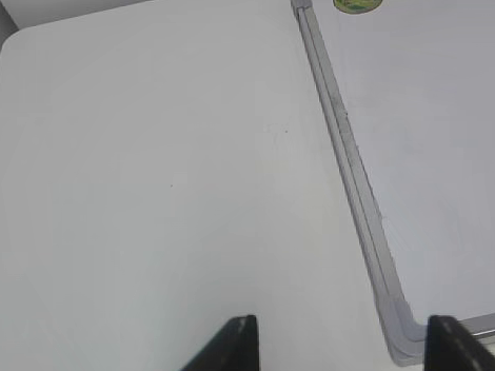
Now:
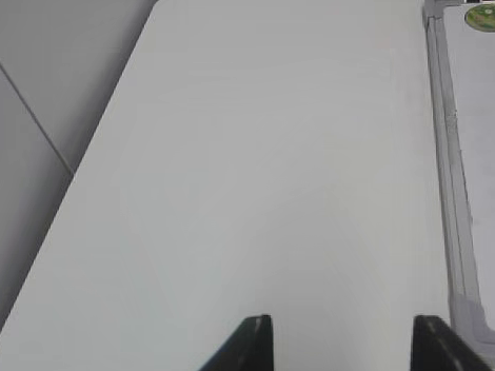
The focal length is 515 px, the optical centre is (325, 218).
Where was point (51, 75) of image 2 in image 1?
out of view
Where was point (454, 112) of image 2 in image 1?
[342, 105]
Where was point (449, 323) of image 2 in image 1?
[379, 327]
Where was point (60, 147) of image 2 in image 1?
out of view
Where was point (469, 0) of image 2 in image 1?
out of view
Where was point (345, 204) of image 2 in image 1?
[254, 228]
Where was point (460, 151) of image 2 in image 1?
[356, 145]
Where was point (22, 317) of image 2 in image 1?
out of view
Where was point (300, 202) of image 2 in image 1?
[207, 237]
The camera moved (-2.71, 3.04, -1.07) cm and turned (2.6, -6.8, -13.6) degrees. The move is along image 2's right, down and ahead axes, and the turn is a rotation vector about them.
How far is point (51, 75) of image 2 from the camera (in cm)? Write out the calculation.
In image 1: out of view, so can't triangulate
Depth ≈ 48.0 cm
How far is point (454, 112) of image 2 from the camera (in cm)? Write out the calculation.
In image 1: (342, 105)
Lens distortion: small
With the camera's turn undone = (342, 105) rotated by (-2.6, 6.8, 13.6) degrees = (426, 142)
Disparity in y = 142 − 112 = 30 px
Pixels from centre = 142 − 218 = -76 px
Depth = (focal length × move down − pixels from centre × move ahead) / disparity = (515 × 3.04 − (-76) × (-1.07)) / 30 = (1565.6 − 81.32) / 30 = 1484.28 / 30 = 49.5 cm
